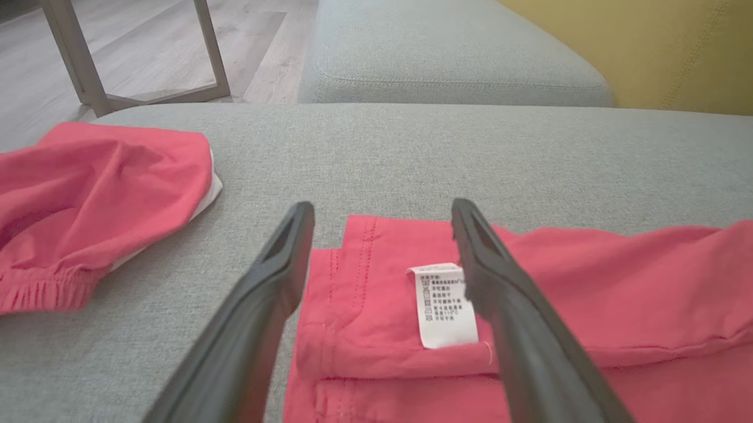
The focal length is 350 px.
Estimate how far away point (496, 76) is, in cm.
58.6
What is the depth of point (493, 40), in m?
0.66
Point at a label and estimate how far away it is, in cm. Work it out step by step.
Pixel: (445, 304)
Edges: (437, 264), (451, 346)
Size in the image = √((451 − 437)² + (346 − 264)²) = 83 px
Physical size ≈ 3.6 cm
Distance = focal length × physical size / size in the image = 350 × 3.6 / 83 = 15.2 cm
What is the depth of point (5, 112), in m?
1.05
